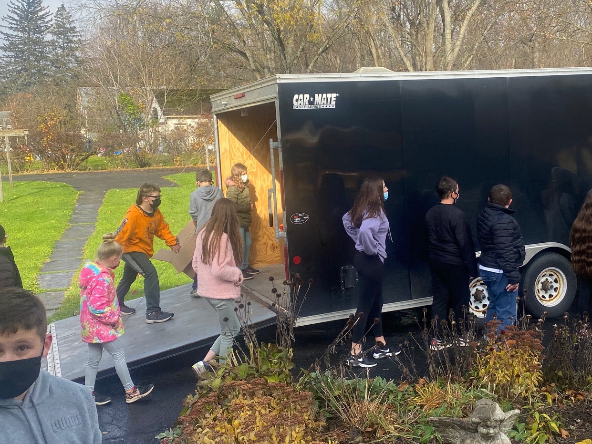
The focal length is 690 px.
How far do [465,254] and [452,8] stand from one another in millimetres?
18620

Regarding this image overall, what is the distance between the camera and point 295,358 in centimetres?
709

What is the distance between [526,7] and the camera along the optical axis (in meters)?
21.5

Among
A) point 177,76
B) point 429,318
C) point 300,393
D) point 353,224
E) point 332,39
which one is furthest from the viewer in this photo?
point 177,76

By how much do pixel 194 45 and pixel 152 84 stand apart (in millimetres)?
18540

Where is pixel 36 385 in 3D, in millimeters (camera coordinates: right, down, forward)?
(-808, 507, 2266)

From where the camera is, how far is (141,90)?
40.9 m

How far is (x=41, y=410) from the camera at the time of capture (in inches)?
88.7

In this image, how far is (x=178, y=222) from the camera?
16449mm

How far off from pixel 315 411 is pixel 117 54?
39.1m

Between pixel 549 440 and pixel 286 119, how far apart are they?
3524 mm

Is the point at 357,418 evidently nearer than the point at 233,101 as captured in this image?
Yes

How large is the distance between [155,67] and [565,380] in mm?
37716

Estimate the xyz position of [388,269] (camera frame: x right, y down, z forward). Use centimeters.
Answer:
(94, 48, 697)

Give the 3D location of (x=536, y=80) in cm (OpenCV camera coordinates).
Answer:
(265, -156, 738)

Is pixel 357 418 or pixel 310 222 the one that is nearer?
pixel 357 418

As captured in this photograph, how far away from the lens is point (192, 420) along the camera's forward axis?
186 inches

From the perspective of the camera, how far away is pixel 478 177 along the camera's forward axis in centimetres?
723

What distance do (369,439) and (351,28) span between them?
2054 centimetres

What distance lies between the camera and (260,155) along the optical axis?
31.2ft

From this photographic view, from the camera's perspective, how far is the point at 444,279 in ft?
21.7

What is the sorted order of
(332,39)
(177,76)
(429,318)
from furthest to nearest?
1. (177,76)
2. (332,39)
3. (429,318)

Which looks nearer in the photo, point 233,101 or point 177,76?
point 233,101
